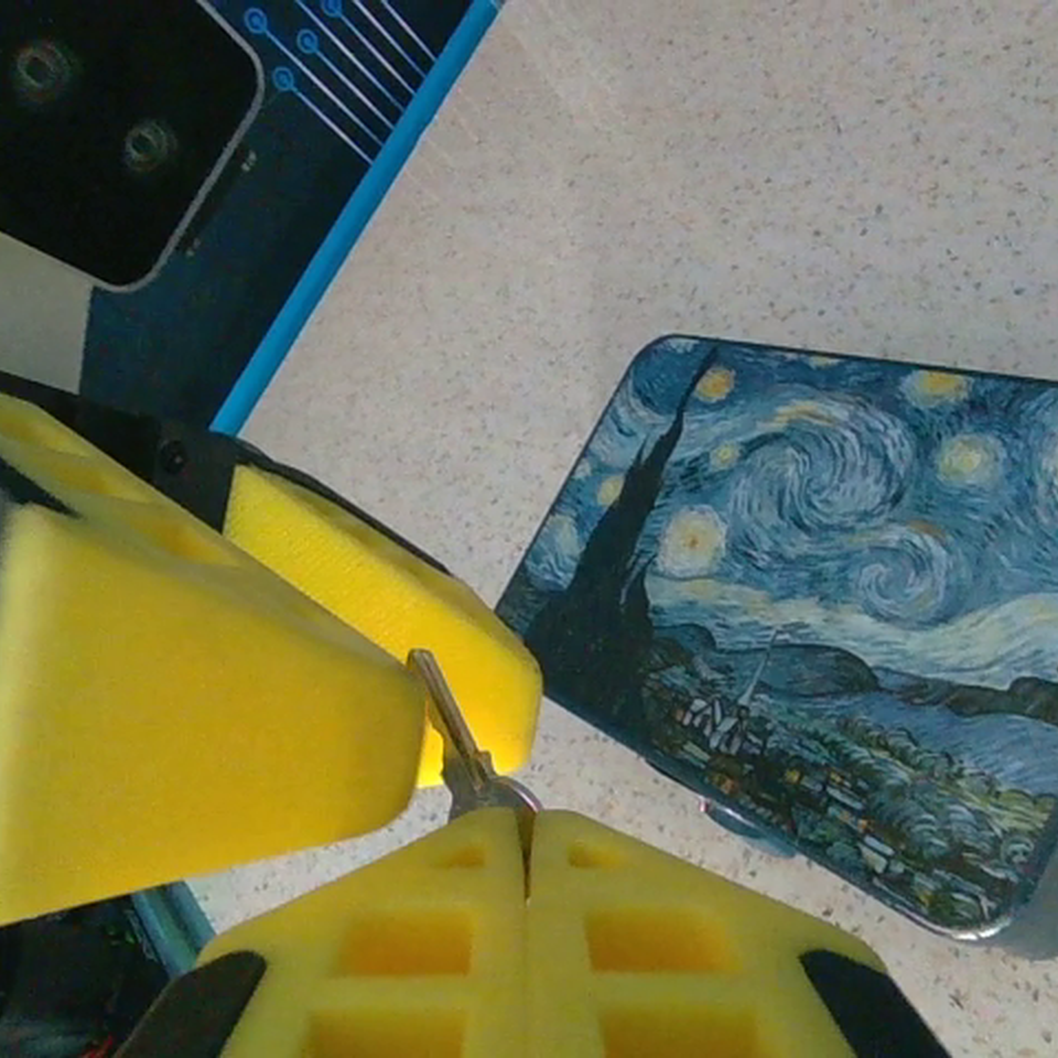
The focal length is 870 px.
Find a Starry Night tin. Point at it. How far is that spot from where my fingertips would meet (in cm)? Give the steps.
Where the fingertips would meet: at (529, 858), depth ≈ 9.3 cm
Starry Night tin: at (893, 605), depth ≈ 20.8 cm
Forward = object depth - fingertip depth = 20.8 - 9.3 = 11.5 cm
Right of the fingertips ≈ 9.0 cm
Down from the fingertips ≈ -1.8 cm
Straight-line distance = sqrt(forward^2 + right^2 + down^2) = sqrt(11.5^2 + 9.0^2 + (-1.8)^2) = 14.7 cm
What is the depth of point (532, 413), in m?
0.449
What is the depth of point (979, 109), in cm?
35.2
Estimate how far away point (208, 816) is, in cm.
7.4
